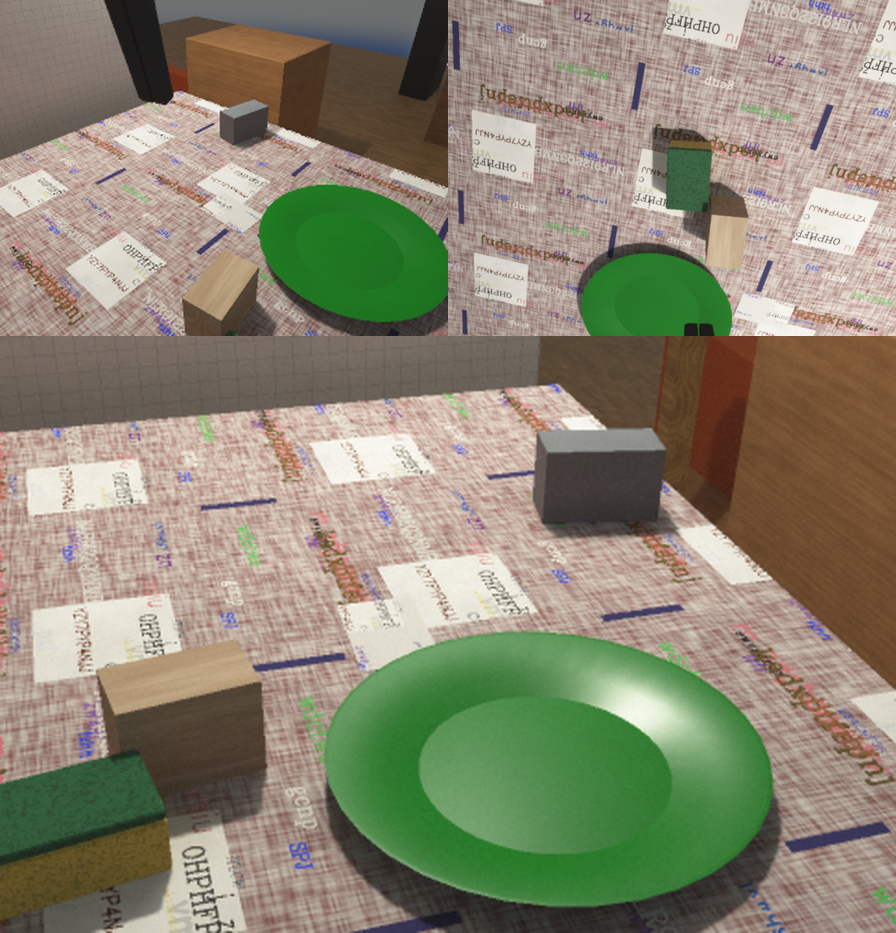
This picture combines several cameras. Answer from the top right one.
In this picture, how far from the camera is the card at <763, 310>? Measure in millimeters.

543 mm

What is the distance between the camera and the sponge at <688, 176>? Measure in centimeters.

42.9 cm

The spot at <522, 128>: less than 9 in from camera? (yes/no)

No

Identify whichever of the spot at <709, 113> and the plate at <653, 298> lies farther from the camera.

The plate at <653, 298>

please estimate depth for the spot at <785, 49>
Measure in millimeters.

403 mm

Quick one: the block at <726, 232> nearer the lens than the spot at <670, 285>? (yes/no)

Yes

